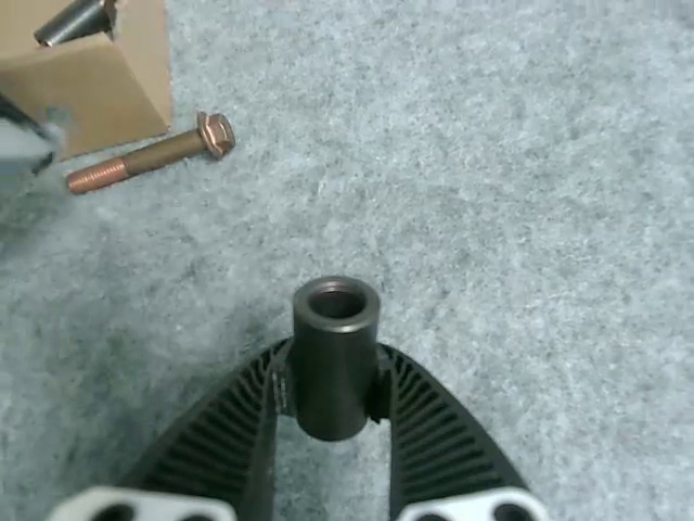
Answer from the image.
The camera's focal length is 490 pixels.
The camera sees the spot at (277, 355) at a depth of 119 millimeters.
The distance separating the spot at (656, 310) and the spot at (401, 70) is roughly 147 millimeters.
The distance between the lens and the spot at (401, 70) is 228 millimeters.
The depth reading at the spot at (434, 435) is 91 millimeters.
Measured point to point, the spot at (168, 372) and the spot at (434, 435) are 116 millimeters apart.
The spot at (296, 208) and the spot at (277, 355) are 92 millimeters apart.
